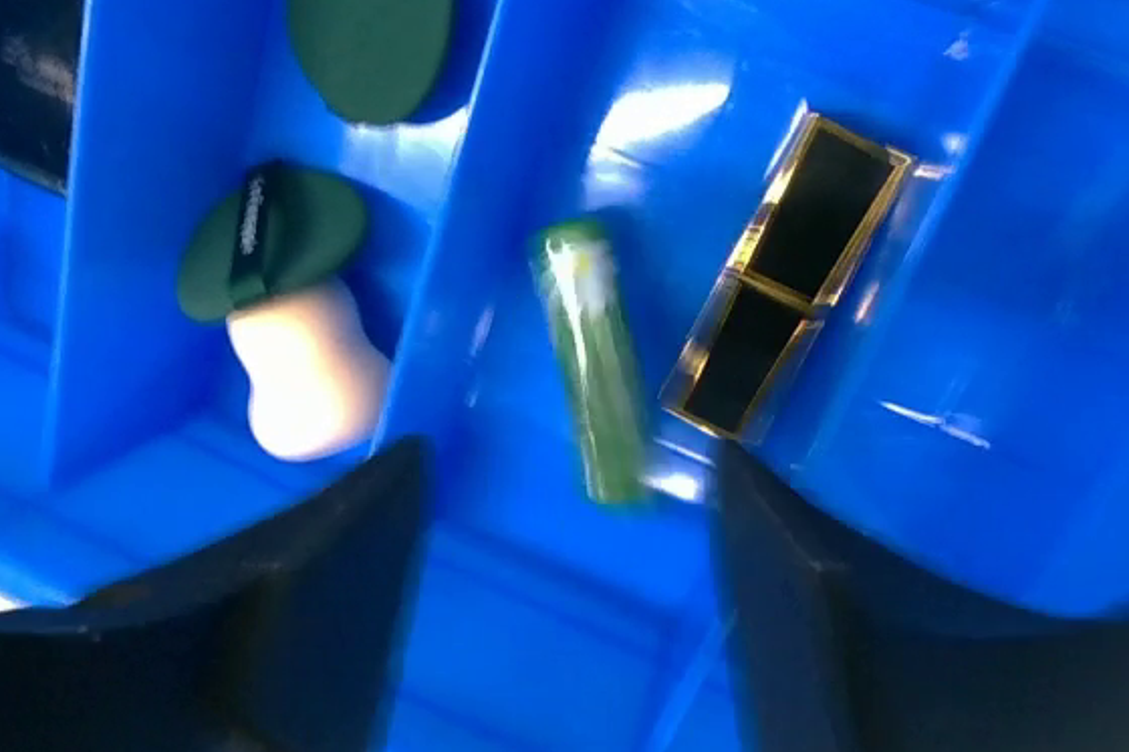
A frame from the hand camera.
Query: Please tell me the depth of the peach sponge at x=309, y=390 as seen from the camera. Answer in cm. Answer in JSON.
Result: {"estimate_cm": 19.7}
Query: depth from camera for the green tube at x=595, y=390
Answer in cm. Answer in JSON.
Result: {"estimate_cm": 19.4}
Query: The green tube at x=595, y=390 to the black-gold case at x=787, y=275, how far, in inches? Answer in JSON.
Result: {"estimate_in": 2.1}
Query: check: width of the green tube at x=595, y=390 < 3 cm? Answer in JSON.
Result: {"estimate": true}
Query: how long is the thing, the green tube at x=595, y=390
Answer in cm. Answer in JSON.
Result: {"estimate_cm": 7.3}
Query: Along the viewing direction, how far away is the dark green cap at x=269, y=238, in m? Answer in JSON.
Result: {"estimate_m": 0.192}
